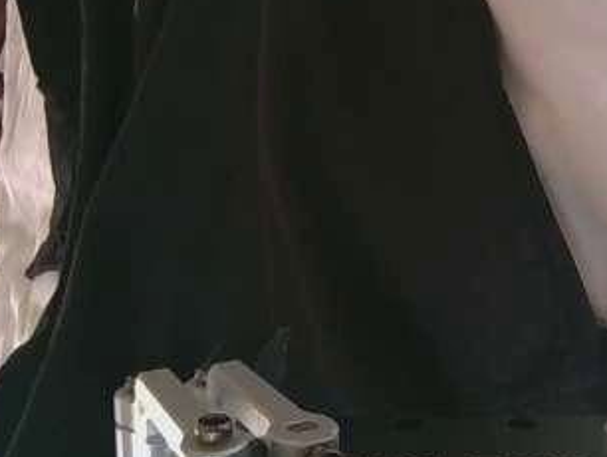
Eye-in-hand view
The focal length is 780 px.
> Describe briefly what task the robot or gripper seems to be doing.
Handling a garment or cloth
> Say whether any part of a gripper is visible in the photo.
Yes, at the bottom
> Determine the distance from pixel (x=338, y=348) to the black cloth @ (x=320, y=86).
0.107m.
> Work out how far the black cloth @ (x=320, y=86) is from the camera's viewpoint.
0.313m.
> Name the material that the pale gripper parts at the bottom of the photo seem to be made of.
Metal or hard plastic
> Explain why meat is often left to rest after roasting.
Resting lets the juices settle back through the meat, so less runs out when it is cut.
